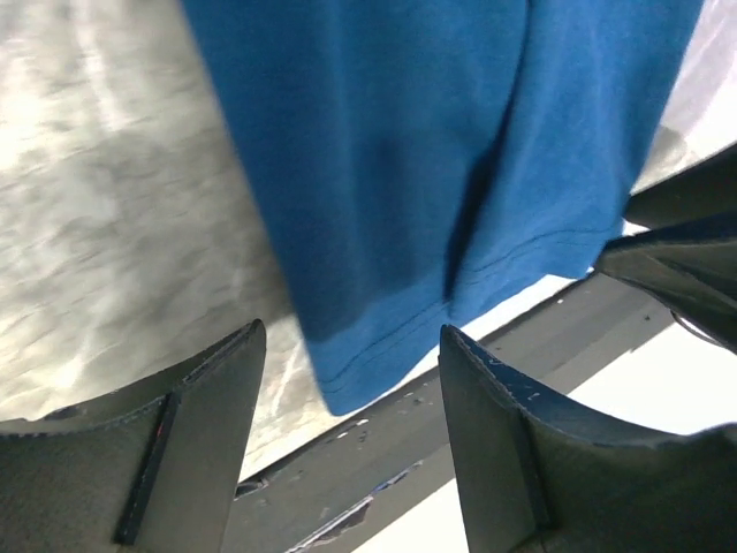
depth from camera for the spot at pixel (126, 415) 7.3 cm
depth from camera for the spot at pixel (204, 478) 9.9 cm
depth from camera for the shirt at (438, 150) 14.6 cm
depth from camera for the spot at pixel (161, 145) 10.6 cm
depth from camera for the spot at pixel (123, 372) 13.3 cm
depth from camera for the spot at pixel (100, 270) 11.4 cm
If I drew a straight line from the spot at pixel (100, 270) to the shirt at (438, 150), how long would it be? 10.4 cm
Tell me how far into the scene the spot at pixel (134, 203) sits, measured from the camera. 10.9 cm
